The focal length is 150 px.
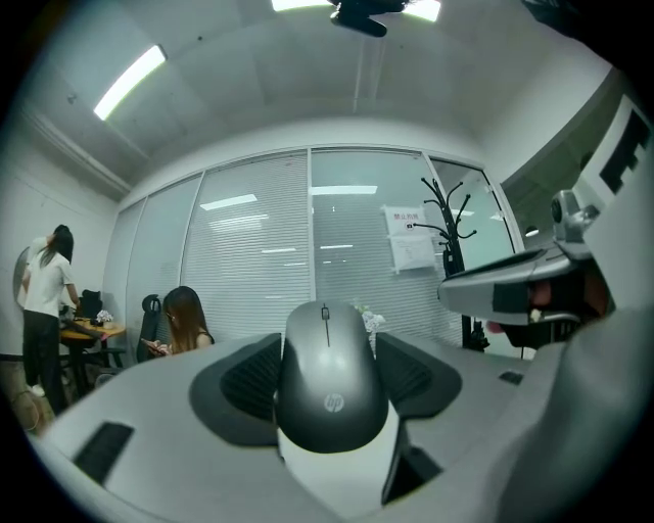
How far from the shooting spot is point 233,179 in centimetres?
112.7

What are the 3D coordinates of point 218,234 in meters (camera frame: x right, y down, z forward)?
(-0.830, -0.191, 1.008)

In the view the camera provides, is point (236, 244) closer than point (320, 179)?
Yes

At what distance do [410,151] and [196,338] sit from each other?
215.6 centimetres

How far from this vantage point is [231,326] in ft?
2.826

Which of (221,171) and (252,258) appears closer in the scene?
(252,258)

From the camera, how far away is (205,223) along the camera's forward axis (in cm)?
103.4

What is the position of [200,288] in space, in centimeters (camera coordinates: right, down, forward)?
(-92.3, 21.0, 91.7)

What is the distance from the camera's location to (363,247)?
970 mm

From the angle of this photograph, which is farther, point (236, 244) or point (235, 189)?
point (235, 189)

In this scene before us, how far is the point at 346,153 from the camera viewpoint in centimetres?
115.9

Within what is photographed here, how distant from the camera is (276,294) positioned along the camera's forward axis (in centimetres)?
90.7

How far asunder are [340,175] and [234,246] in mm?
953

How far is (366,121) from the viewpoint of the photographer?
4.110ft

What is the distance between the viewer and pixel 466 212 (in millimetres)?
1090

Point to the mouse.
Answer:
(329, 378)

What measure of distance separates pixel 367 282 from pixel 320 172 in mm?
905

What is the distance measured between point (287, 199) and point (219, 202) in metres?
0.608
